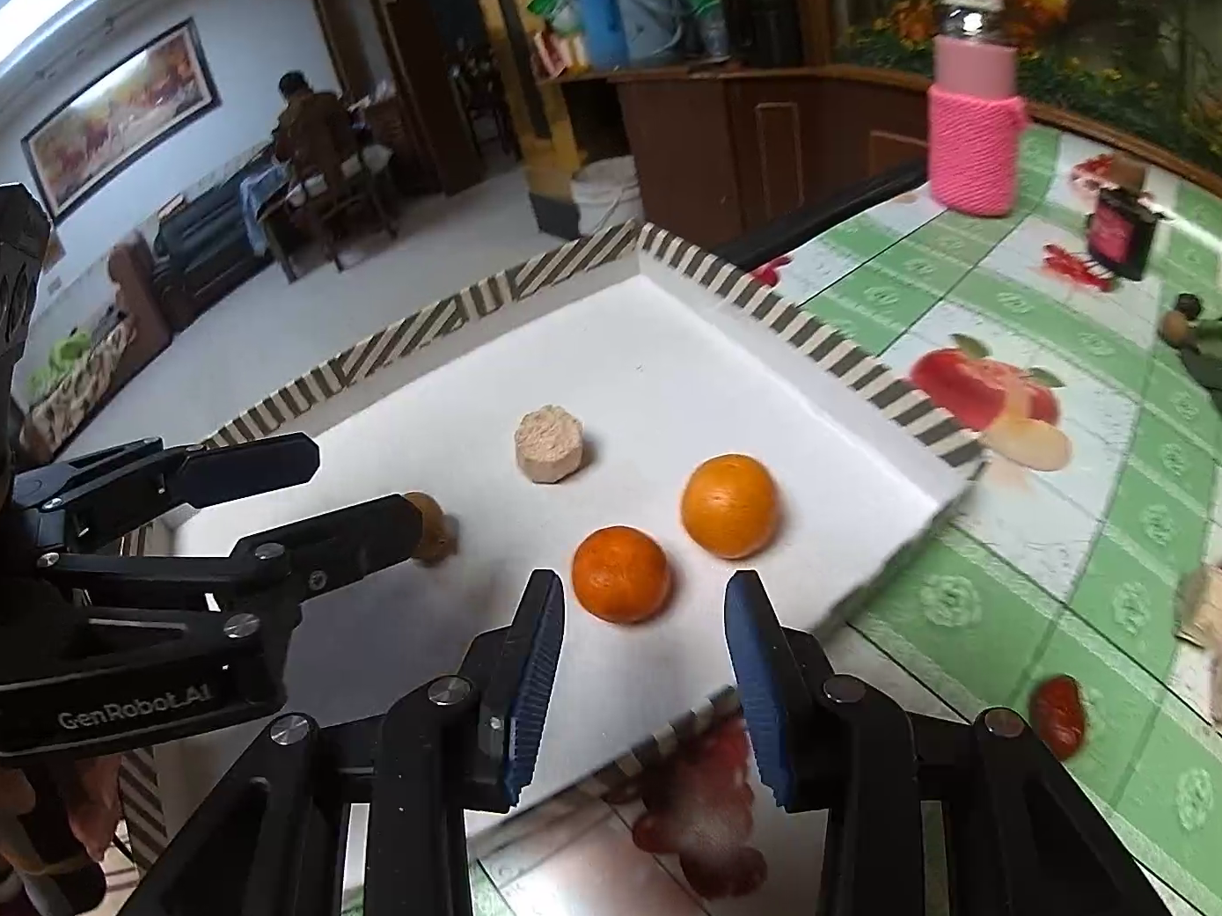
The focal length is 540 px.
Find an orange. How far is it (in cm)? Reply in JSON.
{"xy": [730, 494], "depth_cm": 16.7}
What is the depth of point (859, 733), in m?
0.066
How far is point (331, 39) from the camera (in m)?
2.917
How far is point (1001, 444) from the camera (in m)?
0.198
